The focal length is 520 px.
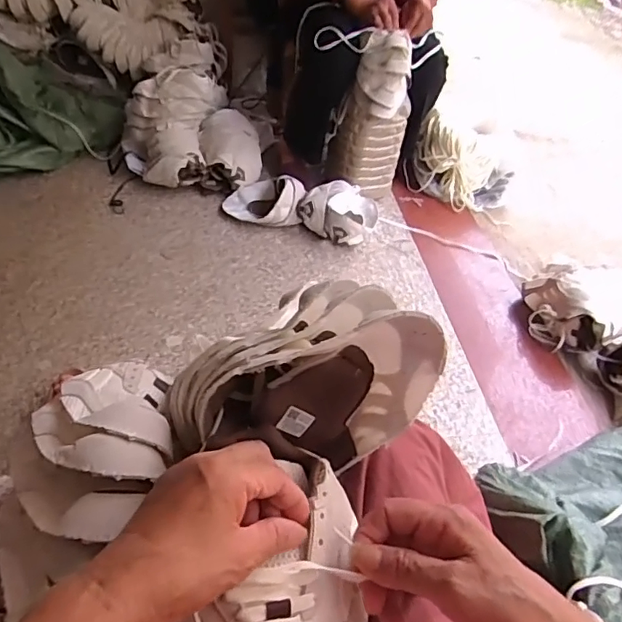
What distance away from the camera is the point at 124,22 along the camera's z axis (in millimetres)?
1681

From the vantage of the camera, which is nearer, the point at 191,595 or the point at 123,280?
the point at 191,595

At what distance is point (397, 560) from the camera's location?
30.5 centimetres

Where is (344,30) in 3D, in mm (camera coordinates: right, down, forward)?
(84, -710, 1308)

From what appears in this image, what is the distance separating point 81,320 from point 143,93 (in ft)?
2.293

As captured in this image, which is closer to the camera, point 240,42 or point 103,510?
point 103,510

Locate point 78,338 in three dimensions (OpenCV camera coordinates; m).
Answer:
(-0.478, 0.056, 1.065)

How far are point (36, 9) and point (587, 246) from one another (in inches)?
71.68

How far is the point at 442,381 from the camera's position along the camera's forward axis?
110.0cm

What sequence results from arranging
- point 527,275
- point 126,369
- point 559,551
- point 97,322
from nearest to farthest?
1. point 126,369
2. point 559,551
3. point 97,322
4. point 527,275

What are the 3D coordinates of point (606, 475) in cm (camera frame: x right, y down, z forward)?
(53.1, 29.6, 93.0)

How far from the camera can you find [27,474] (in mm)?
412

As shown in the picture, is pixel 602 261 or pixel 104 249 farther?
pixel 602 261

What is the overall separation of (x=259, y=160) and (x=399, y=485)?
1276mm

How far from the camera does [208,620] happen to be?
1.000ft

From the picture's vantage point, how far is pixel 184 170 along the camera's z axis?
4.671 feet

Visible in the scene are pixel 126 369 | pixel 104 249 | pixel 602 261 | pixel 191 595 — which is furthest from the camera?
pixel 602 261

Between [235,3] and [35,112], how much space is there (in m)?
0.805

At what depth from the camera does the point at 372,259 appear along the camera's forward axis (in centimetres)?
134.7

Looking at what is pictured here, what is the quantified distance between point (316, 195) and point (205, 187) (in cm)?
34.3

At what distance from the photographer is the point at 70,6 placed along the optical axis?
1570 mm

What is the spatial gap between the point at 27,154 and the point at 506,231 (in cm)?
139.4

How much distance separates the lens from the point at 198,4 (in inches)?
71.24
